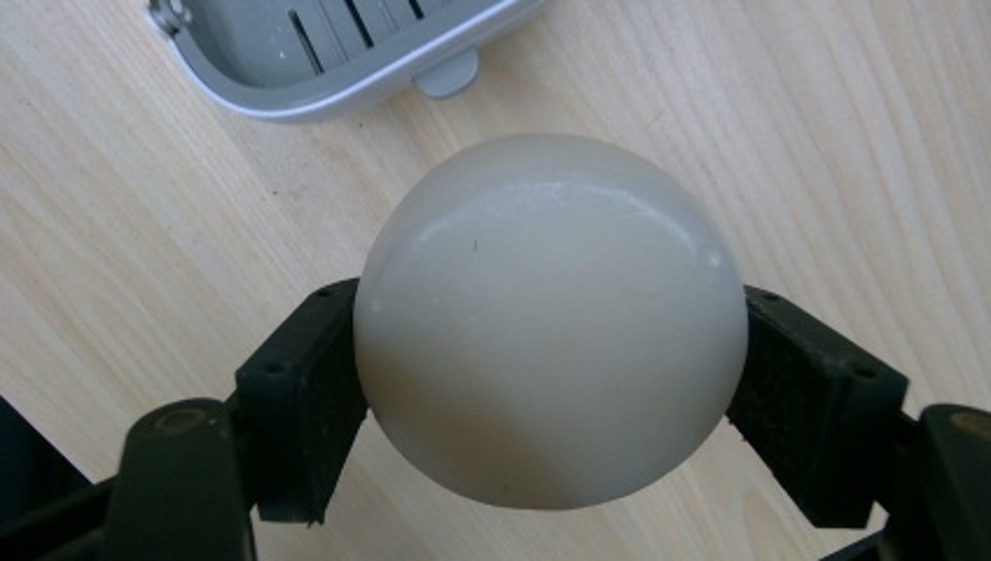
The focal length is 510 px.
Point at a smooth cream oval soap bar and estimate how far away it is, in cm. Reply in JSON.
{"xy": [552, 307], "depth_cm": 7.2}
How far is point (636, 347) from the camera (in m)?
0.074
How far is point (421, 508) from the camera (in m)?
0.241
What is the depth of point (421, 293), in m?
0.073
